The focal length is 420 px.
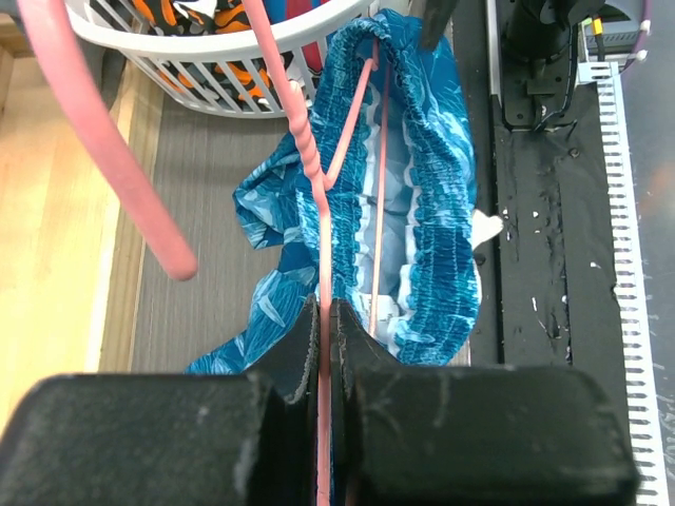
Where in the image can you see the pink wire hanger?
[313, 158]

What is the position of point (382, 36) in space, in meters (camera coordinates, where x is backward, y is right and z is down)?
(-0.229, 0.024, -0.122)

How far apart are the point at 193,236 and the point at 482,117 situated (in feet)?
1.124

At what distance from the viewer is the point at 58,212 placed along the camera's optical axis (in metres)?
0.487

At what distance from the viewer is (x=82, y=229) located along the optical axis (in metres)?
0.477

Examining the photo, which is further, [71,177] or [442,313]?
[71,177]

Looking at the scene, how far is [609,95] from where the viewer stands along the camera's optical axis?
42.1 cm

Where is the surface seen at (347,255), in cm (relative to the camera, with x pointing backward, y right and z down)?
(-27.5, 0.6, 0.0)

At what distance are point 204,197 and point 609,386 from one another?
44.6cm

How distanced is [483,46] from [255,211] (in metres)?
0.313

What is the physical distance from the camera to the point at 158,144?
48.9 cm

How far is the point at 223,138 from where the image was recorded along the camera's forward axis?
47.9 cm

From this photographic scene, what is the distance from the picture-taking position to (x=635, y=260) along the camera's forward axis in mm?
386

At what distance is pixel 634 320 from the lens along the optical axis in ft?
1.230

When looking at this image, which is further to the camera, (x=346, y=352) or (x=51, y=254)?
(x=51, y=254)

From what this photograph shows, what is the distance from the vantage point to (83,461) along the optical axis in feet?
0.098

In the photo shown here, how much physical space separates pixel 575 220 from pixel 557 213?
0.018 metres

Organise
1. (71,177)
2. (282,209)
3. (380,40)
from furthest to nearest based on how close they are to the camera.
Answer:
(71,177)
(282,209)
(380,40)
